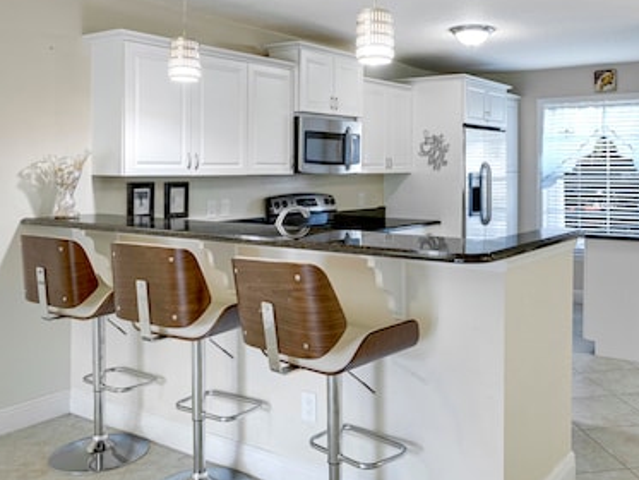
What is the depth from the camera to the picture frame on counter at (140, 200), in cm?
398.2
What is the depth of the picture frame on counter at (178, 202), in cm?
423.4
